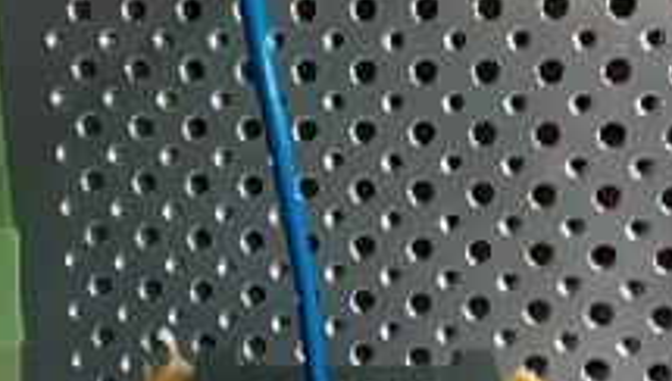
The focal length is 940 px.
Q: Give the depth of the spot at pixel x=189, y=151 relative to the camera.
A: 333 mm
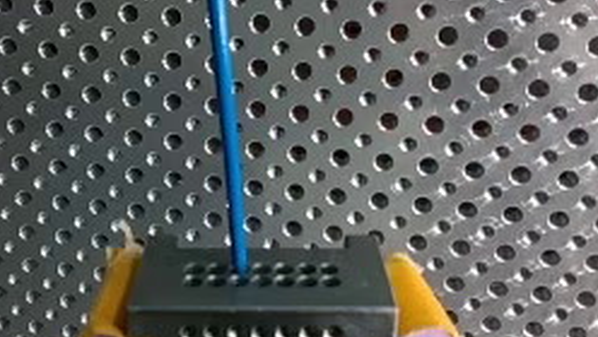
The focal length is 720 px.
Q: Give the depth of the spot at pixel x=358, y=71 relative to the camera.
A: 323 mm
